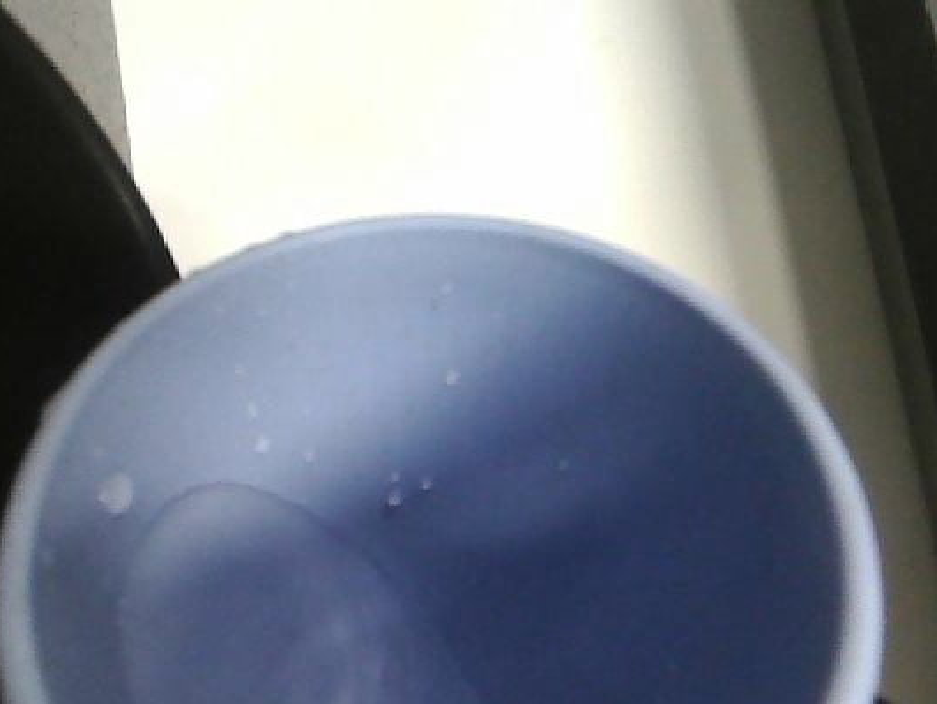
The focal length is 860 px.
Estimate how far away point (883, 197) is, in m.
0.28
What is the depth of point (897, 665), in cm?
31.5
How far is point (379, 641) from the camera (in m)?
0.13
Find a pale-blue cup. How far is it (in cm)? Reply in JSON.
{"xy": [434, 533], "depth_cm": 13.2}
